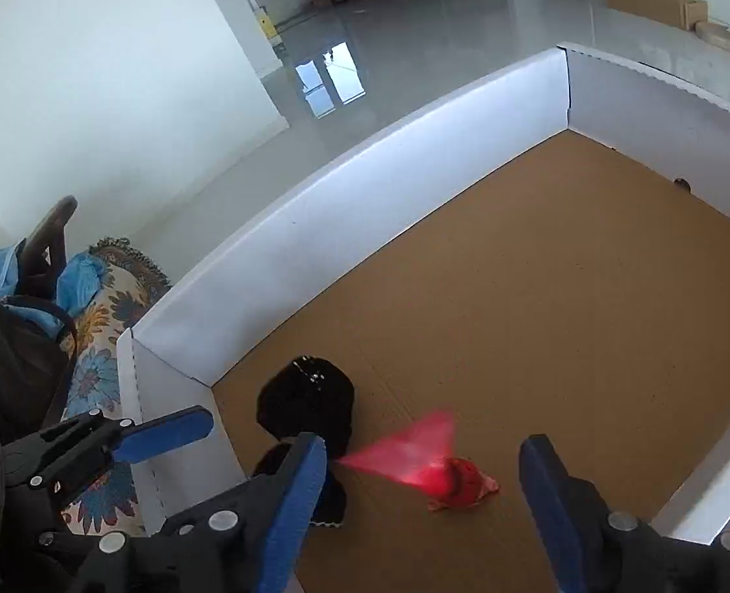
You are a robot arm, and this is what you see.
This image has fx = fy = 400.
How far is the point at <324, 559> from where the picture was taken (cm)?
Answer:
Roughly 19.9 centimeters from the viewpoint.
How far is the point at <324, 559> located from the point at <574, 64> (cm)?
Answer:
Close to 44.3 centimeters.
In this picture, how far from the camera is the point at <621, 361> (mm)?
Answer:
Close to 205 millimeters.
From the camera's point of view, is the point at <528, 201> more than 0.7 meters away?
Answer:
no
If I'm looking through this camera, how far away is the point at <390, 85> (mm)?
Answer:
Close to 1833 millimeters.
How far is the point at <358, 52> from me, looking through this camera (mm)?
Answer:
2369 millimeters.
